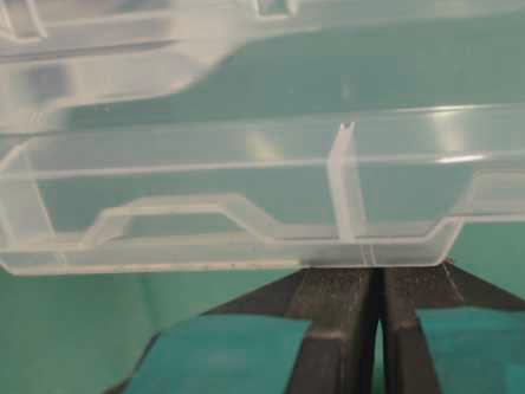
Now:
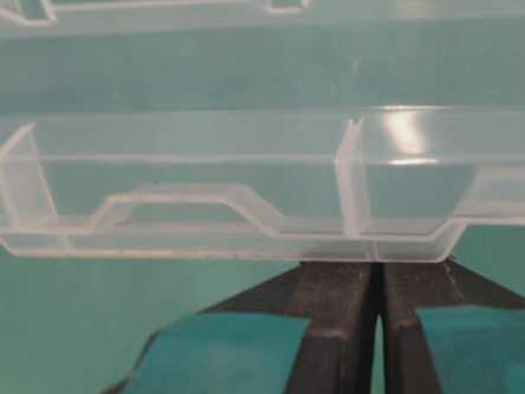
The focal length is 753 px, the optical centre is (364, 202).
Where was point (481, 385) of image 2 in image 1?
on the gripper
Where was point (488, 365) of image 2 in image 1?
on the gripper
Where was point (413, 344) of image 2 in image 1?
on the gripper
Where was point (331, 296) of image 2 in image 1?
on the gripper
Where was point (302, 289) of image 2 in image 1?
on the gripper
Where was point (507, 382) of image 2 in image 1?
on the gripper
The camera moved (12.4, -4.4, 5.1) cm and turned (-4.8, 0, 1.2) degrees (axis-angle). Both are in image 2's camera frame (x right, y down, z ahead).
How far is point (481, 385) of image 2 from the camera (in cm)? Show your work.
Same point in image 1: it moves with the camera, so can't triangulate
Depth by eye: about 7.5 cm
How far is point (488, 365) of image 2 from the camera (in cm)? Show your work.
Same point in image 1: it moves with the camera, so can't triangulate
Depth by eye: about 7.9 cm
